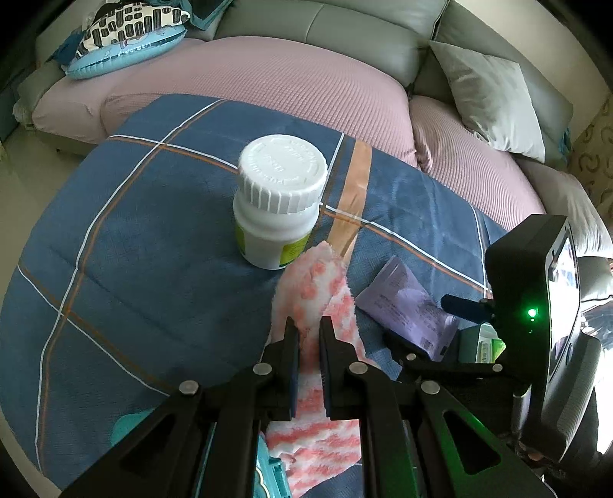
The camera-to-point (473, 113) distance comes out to 44 cm.
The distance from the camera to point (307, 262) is 12 cm.
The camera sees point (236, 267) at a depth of 19 cm.
